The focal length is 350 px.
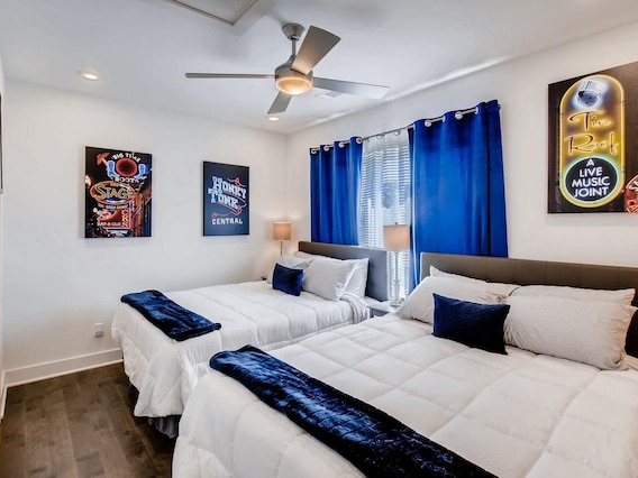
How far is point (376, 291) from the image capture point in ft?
12.6

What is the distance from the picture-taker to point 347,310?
11.3 ft

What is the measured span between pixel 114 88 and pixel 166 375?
9.14 feet

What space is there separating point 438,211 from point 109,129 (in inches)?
137

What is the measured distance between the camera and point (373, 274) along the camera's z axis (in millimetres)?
3860

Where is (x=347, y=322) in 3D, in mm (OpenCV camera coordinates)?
(278, 818, 3430)

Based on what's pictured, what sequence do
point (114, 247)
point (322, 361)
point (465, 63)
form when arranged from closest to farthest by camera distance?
1. point (322, 361)
2. point (465, 63)
3. point (114, 247)

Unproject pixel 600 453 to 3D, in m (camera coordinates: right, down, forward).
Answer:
(0.99, 0.76, 1.25)

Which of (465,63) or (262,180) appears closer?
(465,63)

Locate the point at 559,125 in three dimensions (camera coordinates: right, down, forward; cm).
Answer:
(177, -84, 260)

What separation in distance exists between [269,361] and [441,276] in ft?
5.76

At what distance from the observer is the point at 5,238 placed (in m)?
3.14

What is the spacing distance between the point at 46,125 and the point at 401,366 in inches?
150

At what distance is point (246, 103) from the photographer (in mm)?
3822

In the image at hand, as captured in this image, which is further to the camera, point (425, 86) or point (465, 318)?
point (425, 86)

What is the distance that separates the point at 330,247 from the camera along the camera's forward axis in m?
4.35

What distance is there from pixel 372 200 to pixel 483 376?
2.49m

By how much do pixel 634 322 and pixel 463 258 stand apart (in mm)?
1168

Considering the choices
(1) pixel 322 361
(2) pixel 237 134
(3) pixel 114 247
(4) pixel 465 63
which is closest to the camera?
(1) pixel 322 361

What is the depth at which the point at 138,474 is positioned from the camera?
6.87ft

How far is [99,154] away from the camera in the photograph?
3585mm

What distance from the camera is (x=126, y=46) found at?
2.57m

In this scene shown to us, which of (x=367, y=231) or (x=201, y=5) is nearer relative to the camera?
(x=201, y=5)
